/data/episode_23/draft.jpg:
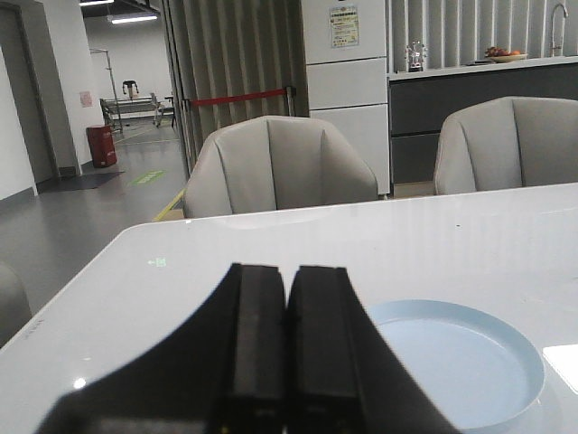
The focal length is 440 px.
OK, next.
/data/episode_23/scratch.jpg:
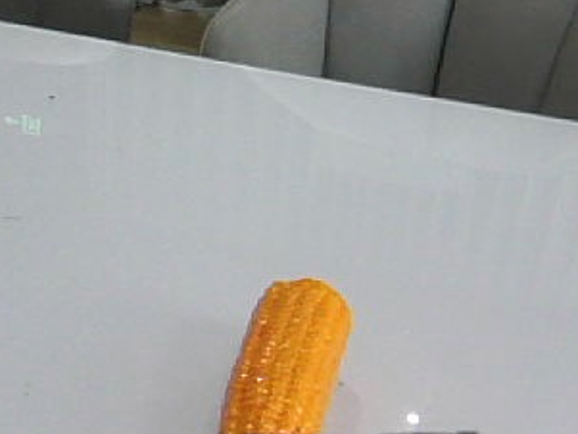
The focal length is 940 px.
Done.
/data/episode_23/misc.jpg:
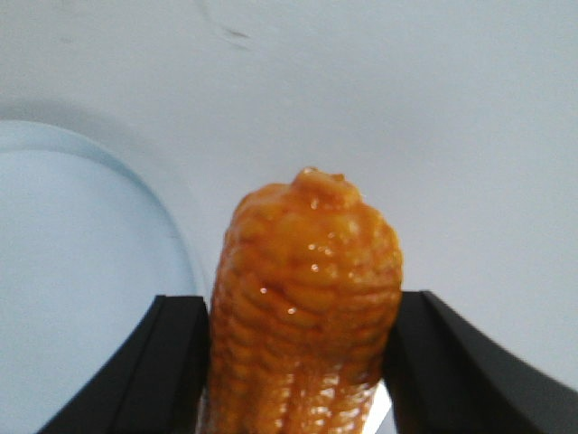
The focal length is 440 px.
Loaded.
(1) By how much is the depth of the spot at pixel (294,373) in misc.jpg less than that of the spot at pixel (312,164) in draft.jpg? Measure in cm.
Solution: 109.0 centimetres
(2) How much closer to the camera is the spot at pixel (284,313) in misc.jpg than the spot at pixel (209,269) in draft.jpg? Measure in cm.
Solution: 57.9 centimetres
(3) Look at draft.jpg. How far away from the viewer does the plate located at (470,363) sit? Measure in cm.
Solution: Approximately 41.1 centimetres
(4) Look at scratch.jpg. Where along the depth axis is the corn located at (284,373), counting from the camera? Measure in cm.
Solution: Approximately 37.8 centimetres
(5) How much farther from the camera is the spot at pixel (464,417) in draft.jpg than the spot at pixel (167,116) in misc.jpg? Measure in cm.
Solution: 11.9 centimetres
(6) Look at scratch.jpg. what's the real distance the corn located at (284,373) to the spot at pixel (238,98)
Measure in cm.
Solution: Approximately 46.9 centimetres
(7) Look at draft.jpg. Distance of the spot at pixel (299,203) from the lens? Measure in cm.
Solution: Approximately 119.6 centimetres
